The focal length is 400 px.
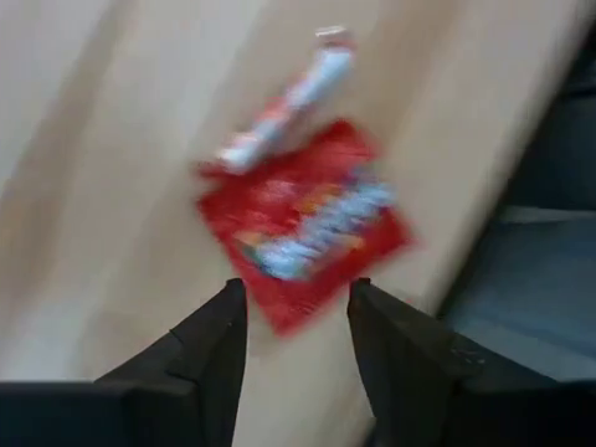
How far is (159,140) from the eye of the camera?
0.485 feet

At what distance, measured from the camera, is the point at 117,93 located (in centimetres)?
13.9

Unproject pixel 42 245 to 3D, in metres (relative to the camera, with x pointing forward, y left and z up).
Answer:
(0.137, 0.092, -0.008)

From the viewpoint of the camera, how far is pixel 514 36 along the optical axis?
20.8cm

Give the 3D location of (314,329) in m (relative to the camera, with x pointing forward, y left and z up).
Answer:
(0.189, -0.007, -0.050)

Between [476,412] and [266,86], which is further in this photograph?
[266,86]

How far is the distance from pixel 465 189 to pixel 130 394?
0.21m

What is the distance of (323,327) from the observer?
191mm

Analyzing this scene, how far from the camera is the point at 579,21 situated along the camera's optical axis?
0.727ft

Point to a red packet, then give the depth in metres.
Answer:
(308, 230), 0.171 metres

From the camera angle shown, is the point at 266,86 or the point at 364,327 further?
the point at 266,86

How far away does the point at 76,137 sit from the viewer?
0.14 metres

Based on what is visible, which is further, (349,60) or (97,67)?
(349,60)

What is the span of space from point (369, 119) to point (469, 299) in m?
0.12

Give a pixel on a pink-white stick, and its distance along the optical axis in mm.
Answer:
(284, 104), 159 mm

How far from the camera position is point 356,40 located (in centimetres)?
17.4

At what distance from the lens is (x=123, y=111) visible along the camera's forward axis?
5.54 inches

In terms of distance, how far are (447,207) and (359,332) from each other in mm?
132

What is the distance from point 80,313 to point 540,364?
215 millimetres
